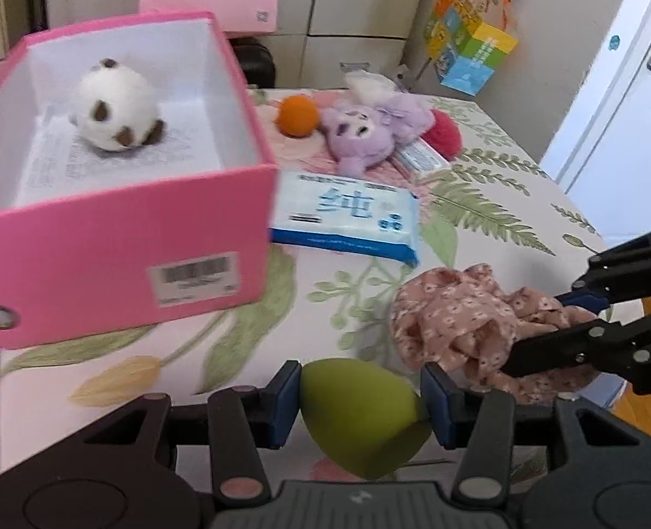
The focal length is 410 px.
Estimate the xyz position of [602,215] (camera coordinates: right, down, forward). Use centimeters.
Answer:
(81.6, -15.3, 100.5)

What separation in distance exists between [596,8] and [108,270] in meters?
0.884

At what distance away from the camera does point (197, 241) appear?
0.200 m

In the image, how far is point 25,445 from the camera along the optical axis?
0.173 meters

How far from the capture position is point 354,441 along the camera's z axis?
125 millimetres

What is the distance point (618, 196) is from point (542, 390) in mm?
1102

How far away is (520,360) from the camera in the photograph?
175 mm

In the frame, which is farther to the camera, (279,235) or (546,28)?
(546,28)

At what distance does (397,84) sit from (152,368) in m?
1.187

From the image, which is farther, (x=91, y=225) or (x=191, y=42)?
(x=191, y=42)

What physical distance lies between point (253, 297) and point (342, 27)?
41.92 inches

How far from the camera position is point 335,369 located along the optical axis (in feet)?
0.471

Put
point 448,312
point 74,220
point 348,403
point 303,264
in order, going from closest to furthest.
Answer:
point 348,403
point 74,220
point 448,312
point 303,264

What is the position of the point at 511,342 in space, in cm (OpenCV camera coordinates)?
(8.8, 3.7, 17.7)

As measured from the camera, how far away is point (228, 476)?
2.57 inches

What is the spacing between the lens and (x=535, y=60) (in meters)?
0.729

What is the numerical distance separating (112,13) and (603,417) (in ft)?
3.618

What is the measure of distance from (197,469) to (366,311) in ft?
0.497

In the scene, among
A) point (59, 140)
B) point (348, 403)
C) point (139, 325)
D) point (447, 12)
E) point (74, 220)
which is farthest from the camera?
point (447, 12)

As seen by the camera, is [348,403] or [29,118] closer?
[348,403]

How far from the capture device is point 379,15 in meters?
1.052

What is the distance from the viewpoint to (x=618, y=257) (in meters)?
0.198

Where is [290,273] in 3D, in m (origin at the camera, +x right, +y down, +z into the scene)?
(-0.025, 0.006, 0.287)
